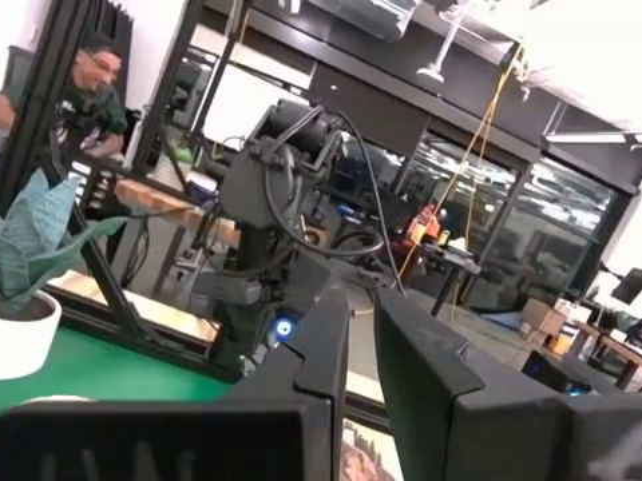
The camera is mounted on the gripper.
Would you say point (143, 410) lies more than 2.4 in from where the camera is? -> nope
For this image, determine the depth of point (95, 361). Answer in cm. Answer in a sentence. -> From the viewpoint of this photo, point (95, 361) is 58.9 cm away.
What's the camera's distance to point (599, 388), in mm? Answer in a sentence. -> Point (599, 388) sits 2873 mm from the camera.
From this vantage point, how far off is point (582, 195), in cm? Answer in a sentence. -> From the lens, point (582, 195) is about 466.0 cm away.
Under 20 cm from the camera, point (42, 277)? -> nope
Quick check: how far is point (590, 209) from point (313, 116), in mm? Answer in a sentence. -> As the crow flies, point (590, 209) to point (313, 116) is 5168 mm.
